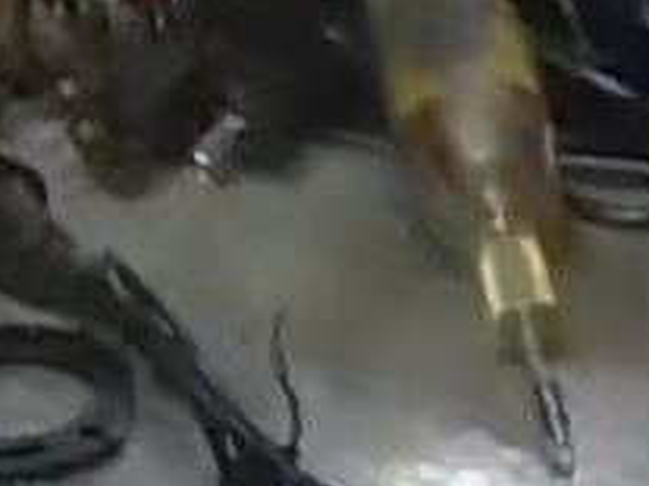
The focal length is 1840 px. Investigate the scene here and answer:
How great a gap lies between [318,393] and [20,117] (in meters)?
0.152

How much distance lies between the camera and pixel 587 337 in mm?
446

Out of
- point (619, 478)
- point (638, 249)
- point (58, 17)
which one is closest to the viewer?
point (619, 478)

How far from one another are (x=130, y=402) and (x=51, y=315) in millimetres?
47

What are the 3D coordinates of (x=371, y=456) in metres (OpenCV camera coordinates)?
(0.010, 0.047, 0.408)

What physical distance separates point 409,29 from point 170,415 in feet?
0.431

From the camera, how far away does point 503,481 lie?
39.6 cm

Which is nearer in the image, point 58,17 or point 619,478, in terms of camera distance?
point 619,478

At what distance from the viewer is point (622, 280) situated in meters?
0.478

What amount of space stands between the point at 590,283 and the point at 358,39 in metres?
0.093

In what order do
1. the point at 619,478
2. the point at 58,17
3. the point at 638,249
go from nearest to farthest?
1. the point at 619,478
2. the point at 638,249
3. the point at 58,17

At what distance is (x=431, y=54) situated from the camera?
0.476 metres

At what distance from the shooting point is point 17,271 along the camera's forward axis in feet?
1.453

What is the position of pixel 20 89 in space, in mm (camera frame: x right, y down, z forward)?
(-88, -45, 534)

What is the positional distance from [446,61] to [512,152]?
33mm

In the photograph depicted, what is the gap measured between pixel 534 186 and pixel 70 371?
0.401 feet

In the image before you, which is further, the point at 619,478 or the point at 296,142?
the point at 296,142

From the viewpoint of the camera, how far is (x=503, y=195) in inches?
17.59

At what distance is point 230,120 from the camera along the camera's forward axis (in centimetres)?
50.9

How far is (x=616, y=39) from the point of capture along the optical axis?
538 millimetres

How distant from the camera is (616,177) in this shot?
0.515 meters

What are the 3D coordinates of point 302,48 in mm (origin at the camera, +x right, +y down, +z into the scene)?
(-6, -54, 513)
